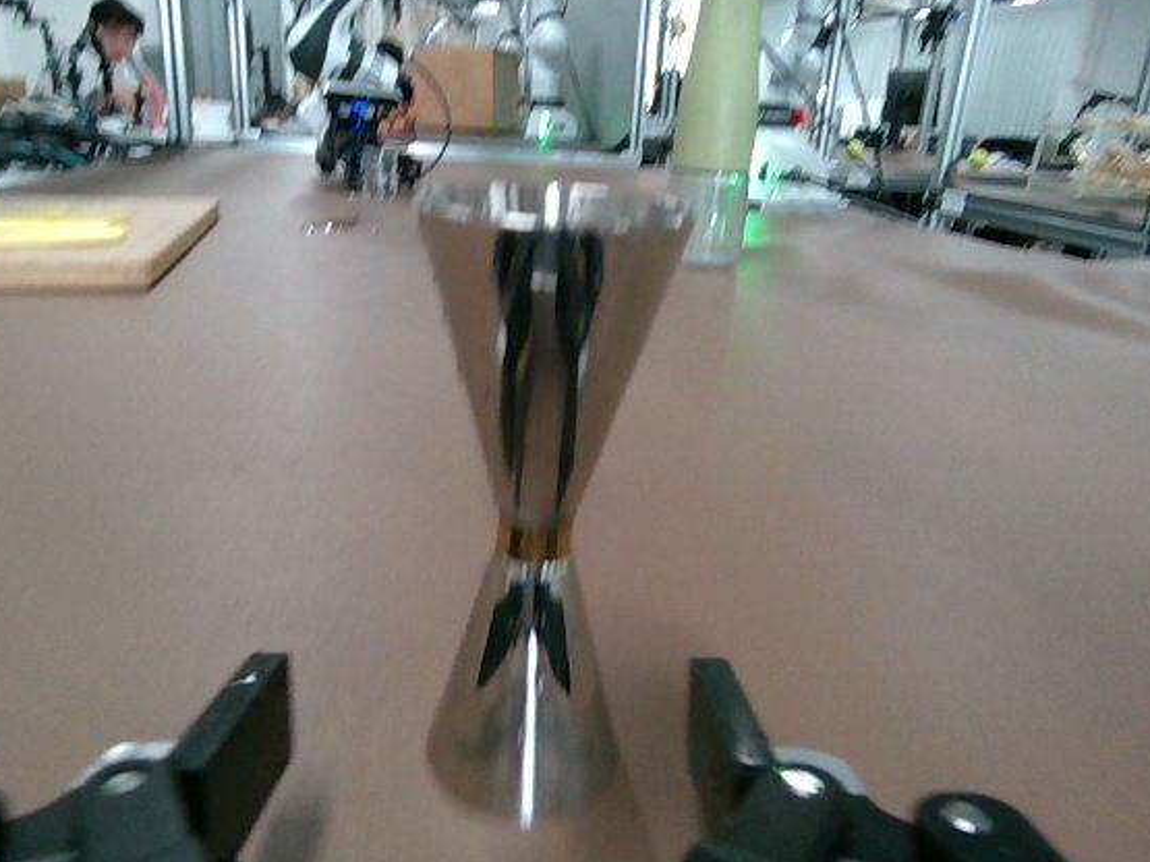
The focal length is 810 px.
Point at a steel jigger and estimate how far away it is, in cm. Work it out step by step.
Location: (529, 496)
Endpoints: (502, 817), (559, 181)
Size in pixels = √((559 - 502)² + (817 - 181)²) = 639 px
Physical size ≈ 12.2 cm
Distance from the camera = focal length × physical size / size in pixels = 810 × 12.2 / 639 = 15.5 cm
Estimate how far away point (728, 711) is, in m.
0.13
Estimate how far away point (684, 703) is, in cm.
18.6
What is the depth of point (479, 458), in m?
0.31
